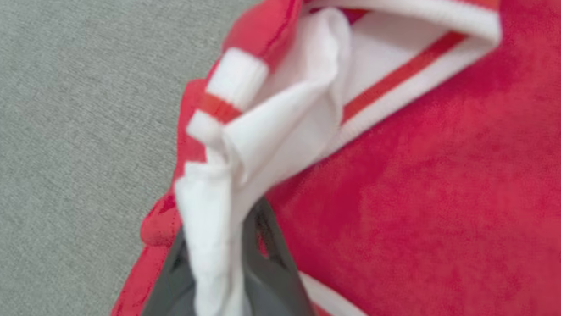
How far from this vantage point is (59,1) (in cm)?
26.6

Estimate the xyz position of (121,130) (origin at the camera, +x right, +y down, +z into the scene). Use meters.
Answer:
(-0.083, -0.014, 0.210)

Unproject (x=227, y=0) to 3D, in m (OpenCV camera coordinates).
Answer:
(-0.030, -0.088, 0.228)

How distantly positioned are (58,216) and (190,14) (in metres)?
0.131

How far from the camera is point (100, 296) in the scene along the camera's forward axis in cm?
18.3

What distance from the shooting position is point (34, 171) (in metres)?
0.216

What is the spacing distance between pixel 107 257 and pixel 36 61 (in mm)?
146

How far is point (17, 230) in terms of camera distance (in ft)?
0.676

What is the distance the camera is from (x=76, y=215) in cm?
19.9

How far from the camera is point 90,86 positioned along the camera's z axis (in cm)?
22.6

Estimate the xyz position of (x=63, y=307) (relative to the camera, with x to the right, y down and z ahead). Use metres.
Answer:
(-0.101, 0.070, 0.186)

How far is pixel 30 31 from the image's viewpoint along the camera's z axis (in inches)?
10.25

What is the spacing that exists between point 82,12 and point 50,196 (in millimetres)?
125

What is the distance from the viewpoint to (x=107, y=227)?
192 millimetres

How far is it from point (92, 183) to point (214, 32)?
0.334 ft

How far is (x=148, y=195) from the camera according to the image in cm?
19.2
